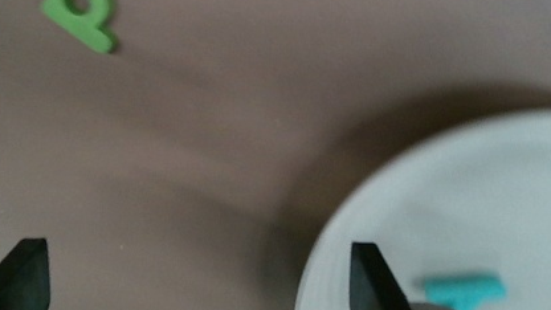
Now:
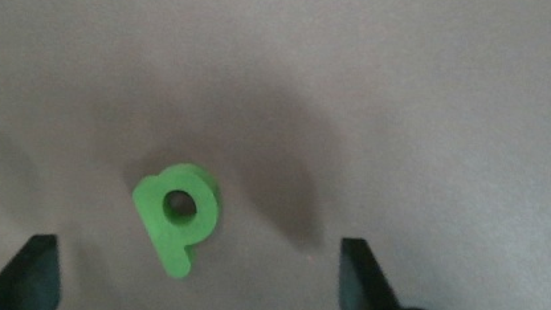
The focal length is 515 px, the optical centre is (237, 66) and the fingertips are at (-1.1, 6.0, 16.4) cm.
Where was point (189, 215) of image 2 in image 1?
[88, 5]
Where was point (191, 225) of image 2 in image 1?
[93, 11]
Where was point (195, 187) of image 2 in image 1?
out of view
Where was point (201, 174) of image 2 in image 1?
out of view
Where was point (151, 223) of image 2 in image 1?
[65, 22]
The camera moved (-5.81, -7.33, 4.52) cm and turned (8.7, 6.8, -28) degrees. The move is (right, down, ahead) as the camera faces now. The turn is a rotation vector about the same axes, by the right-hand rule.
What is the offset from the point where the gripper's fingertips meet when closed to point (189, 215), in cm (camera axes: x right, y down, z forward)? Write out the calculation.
In image 1: (88, 5)
Lens distortion: small
With the camera's turn undone = (88, 5) rotated by (-8.7, -6.8, 28) degrees = (54, 1)
Shift in y = 1 - 215 = -214 px
Pixels from centre = 1 - 66 = -65 px
Depth = (focal length * move down - pixels from centre * move ahead) / shift = (515 * (-7.33) - (-65) * 4.52) / (-214) = (-3774.95 - (-293.8)) / (-214) = -3481.15 / (-214) = 16.3 cm
Right of the camera = (x - centre x) * depth / focal length = (189 - 237) * 16.3 / 515 = -1.5 cm
Down from the camera = (y - centre y) * depth / focal length = (215 - 66) * 16.3 / 515 = 4.7 cm
Offset = (right, down, depth) - fingertips = (-1.5, 4.7, 16.3) - (-1.1, 6.0, 16.4) = (-0.4, -1.3, -0.1) cm
Between the fingers? maybe
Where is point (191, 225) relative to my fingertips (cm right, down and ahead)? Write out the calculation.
In image 1: (93, 11)
Lens distortion: small
With the camera's turn undone = (93, 11) rotated by (-8.7, -6.8, 28) degrees = (55, 8)
Shift in y = 8 - 225 = -217 px
Pixels from centre = 8 - 66 = -58 px
Depth = (focal length * move down - pixels from centre * move ahead) / shift = (515 * (-7.33) - (-58) * 4.52) / (-217) = (-3774.95 - (-262.16)) / (-217) = -3512.79 / (-217) = 16.2 cm
Right of the camera = (x - centre x) * depth / focal length = (191 - 237) * 16.2 / 515 = -1.4 cm
Down from the camera = (y - centre y) * depth / focal length = (225 - 66) * 16.2 / 515 = 5.0 cm
Offset = (right, down, depth) - fingertips = (-1.4, 5.0, 16.2) - (-1.1, 6.0, 16.4) = (-0.3, -1.0, -0.2) cm
Between the fingers? yes
